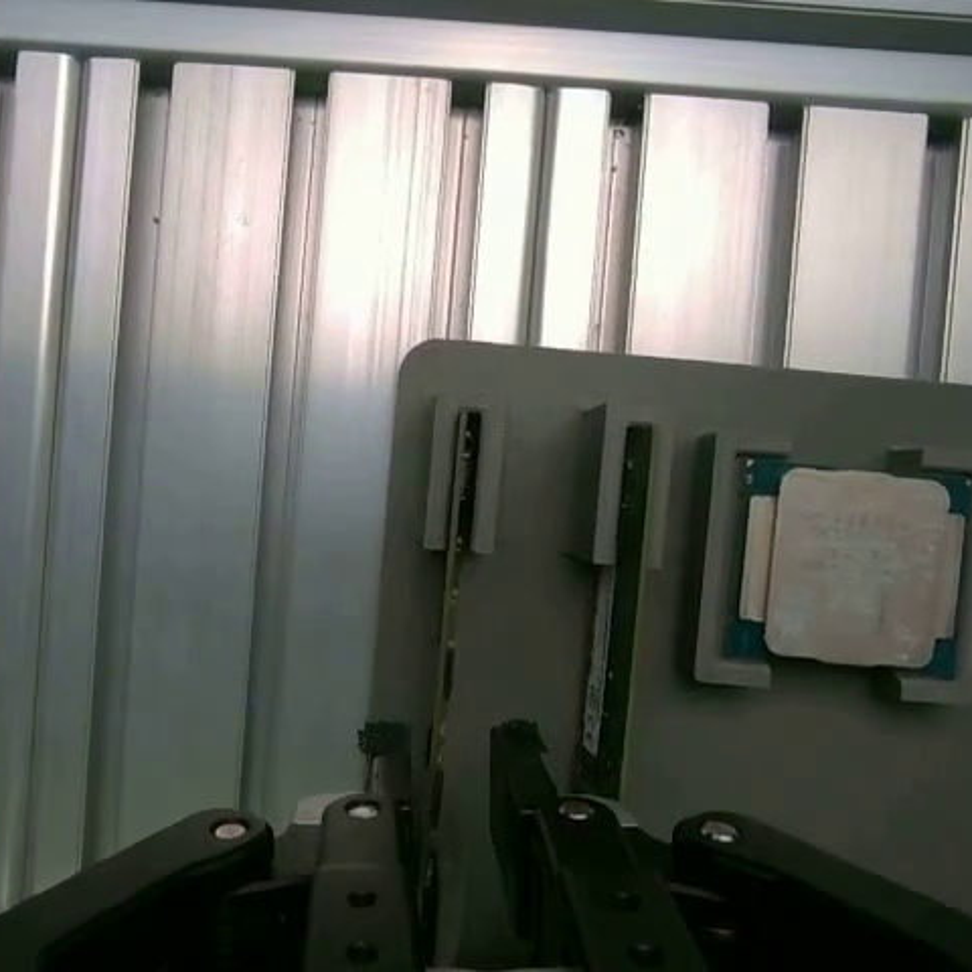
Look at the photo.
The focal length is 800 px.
Question: Set the gripper width for the square silver processor chip: how wide is it (cm)? Just the number.
Answer: 4.1

